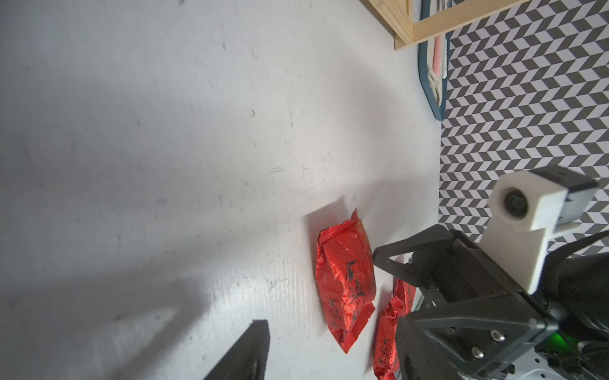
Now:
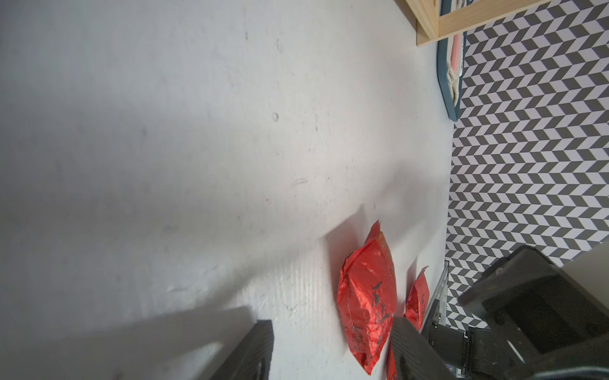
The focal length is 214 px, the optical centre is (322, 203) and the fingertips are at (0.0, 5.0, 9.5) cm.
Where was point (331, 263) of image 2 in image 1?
[310, 245]
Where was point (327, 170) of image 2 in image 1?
[304, 161]
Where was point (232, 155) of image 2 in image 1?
[213, 145]
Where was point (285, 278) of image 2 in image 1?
[265, 254]
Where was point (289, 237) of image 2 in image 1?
[268, 218]
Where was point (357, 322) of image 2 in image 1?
[332, 295]
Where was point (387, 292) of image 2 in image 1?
[362, 271]
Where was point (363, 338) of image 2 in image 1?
[338, 311]
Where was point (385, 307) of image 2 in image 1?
[360, 284]
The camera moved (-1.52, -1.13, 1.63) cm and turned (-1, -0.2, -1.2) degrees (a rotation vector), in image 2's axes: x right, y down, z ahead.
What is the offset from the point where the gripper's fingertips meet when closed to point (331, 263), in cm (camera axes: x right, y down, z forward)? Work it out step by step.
Match in image 1: (310, 245)
Lens distortion: small
With the camera's turn undone = (310, 245) rotated by (1, 0.2, 1.2) degrees = (310, 241)
Parallax in y = 241 - 263 = -22 px
Pixels from centre = 241 - 203 = 38 px
Depth = (focal length * move down - pixels from centre * move ahead) / parallax = (214 * (-1.13) - 38 * 1.63) / (-22) = (-241.82 - 61.94) / (-22) = -303.76 / (-22) = 13.8 cm
Right of the camera ≈ 0.6 cm
Down from the camera ≈ 3.6 cm
Offset = (right, down, depth) - fingertips = (0.6, 3.6, 13.8) - (0.0, 5.0, 9.5) = (0.6, -1.4, 4.3) cm
Between the fingers? no
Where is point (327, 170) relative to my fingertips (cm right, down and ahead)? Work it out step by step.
Match in image 1: (304, 161)
Lens distortion: small
With the camera's turn undone = (304, 161) rotated by (1, 0.2, 1.2) degrees = (306, 157)
Parallax in x = 306 - 327 = -21 px
Pixels from centre = 306 - 322 = -16 px
Depth = (focal length * move right - pixels from centre * move ahead) / parallax = (214 * (-1.52) - (-16) * 1.63) / (-21) = (-325.28 - (-26.08)) / (-21) = -299.2 / (-21) = 14.2 cm
Right of the camera = (x - centre x) * depth / focal length = (327 - 322) * 14.2 / 214 = 0.3 cm
Down from the camera = (y - centre y) * depth / focal length = (170 - 203) * 14.2 / 214 = -2.2 cm
Offset = (right, down, depth) - fingertips = (0.3, -2.2, 14.2) - (0.0, 5.0, 9.5) = (0.3, -7.2, 4.7) cm
Between the fingers? no
